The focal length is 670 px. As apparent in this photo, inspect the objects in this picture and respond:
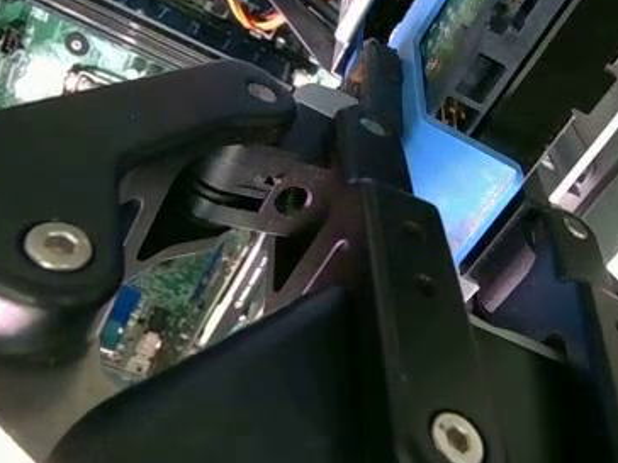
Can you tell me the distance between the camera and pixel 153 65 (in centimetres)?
34.2

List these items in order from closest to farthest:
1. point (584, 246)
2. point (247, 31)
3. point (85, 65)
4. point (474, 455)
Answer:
point (474, 455) < point (584, 246) < point (247, 31) < point (85, 65)

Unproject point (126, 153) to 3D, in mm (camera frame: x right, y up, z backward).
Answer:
(-22, 10, -85)

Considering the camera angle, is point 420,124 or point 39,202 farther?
point 420,124

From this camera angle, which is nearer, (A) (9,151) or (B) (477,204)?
(A) (9,151)

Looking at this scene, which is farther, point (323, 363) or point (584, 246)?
point (584, 246)

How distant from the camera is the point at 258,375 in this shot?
2.78 inches

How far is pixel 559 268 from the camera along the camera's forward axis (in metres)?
0.108

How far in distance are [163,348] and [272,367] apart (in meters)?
0.377

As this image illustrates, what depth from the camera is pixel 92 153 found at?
8.2cm

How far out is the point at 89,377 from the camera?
7.3 centimetres

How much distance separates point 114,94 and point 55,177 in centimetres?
2.0

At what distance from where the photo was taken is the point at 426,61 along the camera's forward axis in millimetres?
147

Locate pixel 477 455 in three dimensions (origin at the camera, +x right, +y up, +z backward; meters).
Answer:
(0.016, -0.021, -0.065)

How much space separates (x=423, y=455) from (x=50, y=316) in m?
0.037

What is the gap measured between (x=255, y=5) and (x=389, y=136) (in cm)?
19.4

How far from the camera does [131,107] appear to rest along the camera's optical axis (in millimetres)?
92

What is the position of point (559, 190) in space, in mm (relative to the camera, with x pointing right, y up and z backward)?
(75, 12, -194)

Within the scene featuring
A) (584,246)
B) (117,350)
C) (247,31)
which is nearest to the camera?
(584,246)

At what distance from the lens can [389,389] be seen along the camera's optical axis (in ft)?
0.218

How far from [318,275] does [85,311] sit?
0.122ft

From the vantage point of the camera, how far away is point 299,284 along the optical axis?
10.4 cm

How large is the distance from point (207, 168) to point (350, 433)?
0.164ft
